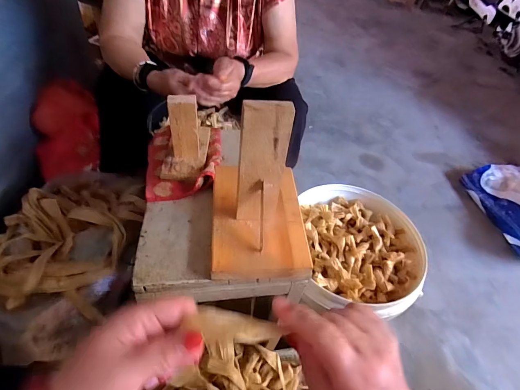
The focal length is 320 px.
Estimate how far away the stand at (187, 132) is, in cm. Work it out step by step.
Edges: (191, 95), (182, 180)
True span: about 14.9 cm
Span in the image = sqrt((191 - 182)^2 + (180 - 95)^2) = 85 px
Depth = focal length * true span / span in the image = 320 * 14.9 / 85 = 56.1 cm
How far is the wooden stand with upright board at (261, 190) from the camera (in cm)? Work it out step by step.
Edges: (261, 101), (261, 280)
True span: about 24.2 cm
Span in the image = 280 - 101 = 179 px
Depth = focal length * true span / span in the image = 320 * 24.2 / 179 = 43.3 cm
